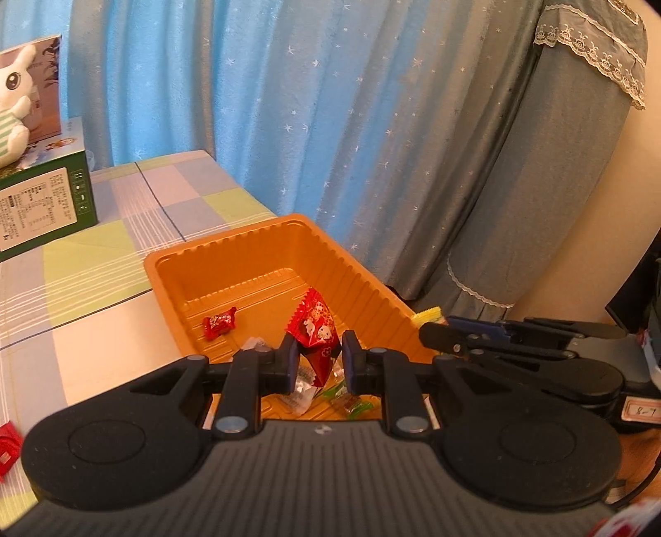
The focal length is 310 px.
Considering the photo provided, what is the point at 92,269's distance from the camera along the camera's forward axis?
0.33 m

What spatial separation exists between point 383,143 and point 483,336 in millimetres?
894

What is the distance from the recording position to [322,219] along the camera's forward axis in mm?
1105

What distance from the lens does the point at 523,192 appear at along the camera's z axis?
0.86 metres

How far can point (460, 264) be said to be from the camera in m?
1.17

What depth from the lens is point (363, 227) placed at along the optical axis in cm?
116.9

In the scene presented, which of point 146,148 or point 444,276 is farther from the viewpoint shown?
point 444,276

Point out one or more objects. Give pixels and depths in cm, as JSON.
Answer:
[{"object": "small red candy", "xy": [219, 325], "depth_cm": 30.7}, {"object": "green candy", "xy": [351, 403], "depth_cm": 27.4}, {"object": "orange plastic tray", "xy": [231, 256], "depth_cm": 35.6}, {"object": "red snack packet", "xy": [316, 331], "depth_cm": 14.2}]

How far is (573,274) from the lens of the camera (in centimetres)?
99.6

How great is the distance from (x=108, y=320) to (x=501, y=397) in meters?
0.37

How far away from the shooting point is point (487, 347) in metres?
0.15

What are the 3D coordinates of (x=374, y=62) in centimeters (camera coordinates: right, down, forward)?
(14.9, -56.5, 73.8)

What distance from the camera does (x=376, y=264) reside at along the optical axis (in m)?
1.25

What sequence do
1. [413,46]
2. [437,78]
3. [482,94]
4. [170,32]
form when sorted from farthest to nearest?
1. [482,94]
2. [437,78]
3. [413,46]
4. [170,32]

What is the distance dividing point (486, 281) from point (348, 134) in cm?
75.0

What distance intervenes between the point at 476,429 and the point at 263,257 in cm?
35.2

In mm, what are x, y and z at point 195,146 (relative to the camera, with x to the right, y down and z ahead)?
(-312, -283, 676)

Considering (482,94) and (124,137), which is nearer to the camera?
(124,137)
